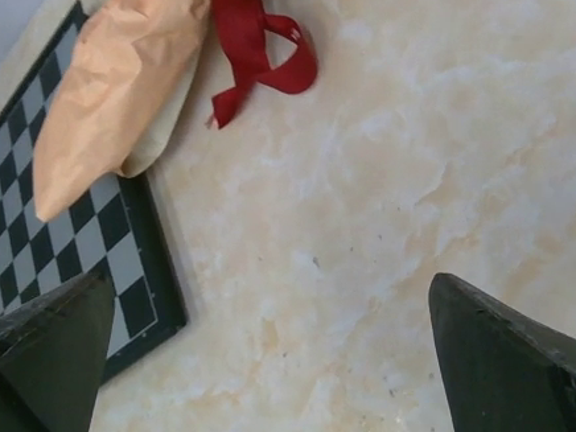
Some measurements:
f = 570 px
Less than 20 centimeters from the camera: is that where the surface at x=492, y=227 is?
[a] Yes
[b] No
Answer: b
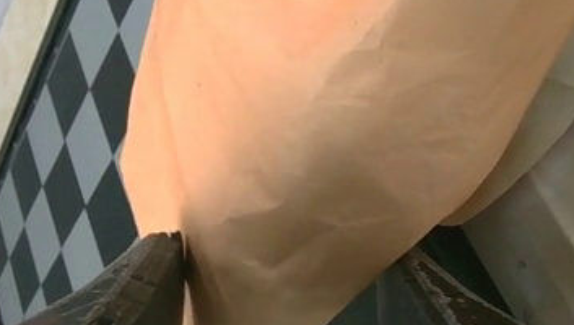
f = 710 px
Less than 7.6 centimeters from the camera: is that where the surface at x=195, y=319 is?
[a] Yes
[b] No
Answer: b
